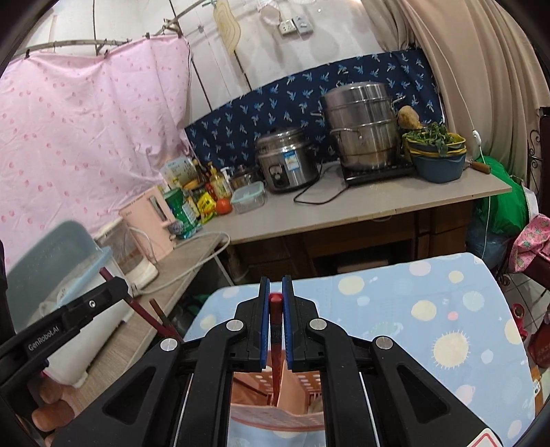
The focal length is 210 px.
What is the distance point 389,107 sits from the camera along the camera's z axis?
58.1cm

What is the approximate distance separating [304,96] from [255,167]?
0.46 meters

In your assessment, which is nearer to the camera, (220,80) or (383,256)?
(383,256)

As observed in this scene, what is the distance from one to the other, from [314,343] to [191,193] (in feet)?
3.50

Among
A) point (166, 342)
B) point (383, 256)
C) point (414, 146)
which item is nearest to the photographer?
point (166, 342)

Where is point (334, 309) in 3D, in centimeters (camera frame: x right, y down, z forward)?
(10.9, 14.7, 36.8)

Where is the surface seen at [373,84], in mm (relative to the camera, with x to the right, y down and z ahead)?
(332, -502, 544)

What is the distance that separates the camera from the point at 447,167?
1.631ft

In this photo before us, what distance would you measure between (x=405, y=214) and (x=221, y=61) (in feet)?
4.18

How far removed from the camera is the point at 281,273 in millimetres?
899

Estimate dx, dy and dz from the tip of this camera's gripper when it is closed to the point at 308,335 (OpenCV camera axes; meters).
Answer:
(0.011, 0.002, -0.057)

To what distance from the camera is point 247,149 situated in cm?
115.0

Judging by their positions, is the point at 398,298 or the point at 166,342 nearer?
the point at 166,342

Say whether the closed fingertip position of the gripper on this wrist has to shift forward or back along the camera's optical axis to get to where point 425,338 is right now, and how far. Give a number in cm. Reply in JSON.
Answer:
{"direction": "forward", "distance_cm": 10.7}

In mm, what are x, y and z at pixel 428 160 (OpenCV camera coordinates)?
(486, -225, 526)

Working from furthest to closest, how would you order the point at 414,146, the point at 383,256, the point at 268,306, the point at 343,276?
the point at 383,256
the point at 414,146
the point at 343,276
the point at 268,306

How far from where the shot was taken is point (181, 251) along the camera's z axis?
0.70 m

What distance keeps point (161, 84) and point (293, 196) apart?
3.248 feet

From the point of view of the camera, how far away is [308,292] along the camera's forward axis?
1.417 ft

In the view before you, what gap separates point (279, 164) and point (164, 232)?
52.5 cm

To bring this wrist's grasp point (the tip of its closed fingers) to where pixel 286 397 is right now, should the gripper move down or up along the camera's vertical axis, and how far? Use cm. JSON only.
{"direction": "down", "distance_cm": 12.9}

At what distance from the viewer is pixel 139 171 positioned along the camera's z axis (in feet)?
2.70

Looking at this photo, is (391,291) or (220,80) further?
(220,80)

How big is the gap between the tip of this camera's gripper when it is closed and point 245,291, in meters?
0.41

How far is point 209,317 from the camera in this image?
0.47 m

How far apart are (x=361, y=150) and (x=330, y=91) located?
0.805 ft

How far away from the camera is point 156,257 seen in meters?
0.68
